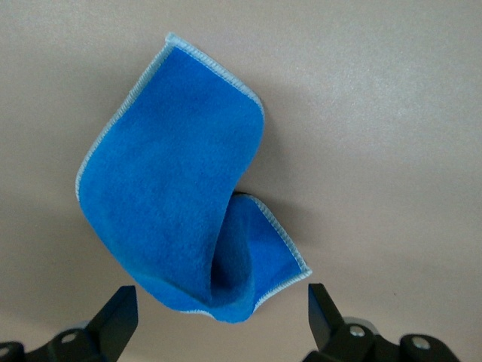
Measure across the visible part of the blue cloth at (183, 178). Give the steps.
Actual span: about 18.3 cm
Edge pixels: (109, 123), (309, 273)
Apparent span = sqrt((309 - 109)^2 + (273 - 123)^2) = 250 px
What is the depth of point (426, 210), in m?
0.207
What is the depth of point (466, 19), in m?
0.170
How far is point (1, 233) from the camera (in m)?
0.252
